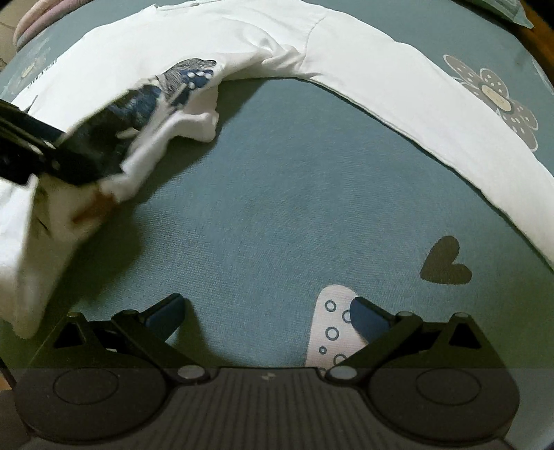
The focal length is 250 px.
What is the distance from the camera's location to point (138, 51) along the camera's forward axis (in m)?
0.238

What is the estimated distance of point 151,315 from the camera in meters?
0.096

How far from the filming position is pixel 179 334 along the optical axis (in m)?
0.141

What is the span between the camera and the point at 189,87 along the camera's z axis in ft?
0.495

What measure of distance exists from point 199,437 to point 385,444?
0.035m

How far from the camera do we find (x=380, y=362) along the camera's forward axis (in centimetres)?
6.1

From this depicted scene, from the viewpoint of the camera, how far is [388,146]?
6.58 inches

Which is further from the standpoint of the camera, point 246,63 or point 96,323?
point 246,63

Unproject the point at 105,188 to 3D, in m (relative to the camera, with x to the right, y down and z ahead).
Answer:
(-0.095, -0.030, 0.130)

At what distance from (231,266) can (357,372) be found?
10.5cm

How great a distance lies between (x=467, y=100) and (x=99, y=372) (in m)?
0.332

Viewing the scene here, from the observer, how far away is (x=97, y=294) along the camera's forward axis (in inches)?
5.93

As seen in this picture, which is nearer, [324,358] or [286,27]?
[324,358]

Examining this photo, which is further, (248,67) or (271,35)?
(271,35)

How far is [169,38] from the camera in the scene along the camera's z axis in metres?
0.238

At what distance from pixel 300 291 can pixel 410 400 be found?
103 millimetres

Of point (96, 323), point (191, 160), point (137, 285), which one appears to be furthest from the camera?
point (191, 160)

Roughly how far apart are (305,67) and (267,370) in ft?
0.764

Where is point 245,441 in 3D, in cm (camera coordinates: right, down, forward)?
(-0.4, 3.7, 3.6)

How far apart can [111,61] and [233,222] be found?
31.1cm

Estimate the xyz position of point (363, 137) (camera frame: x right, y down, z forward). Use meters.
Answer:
(0.071, -0.074, 0.170)

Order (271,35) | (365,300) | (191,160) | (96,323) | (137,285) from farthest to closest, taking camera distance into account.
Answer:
(271,35)
(191,160)
(137,285)
(365,300)
(96,323)

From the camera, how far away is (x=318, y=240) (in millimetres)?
151
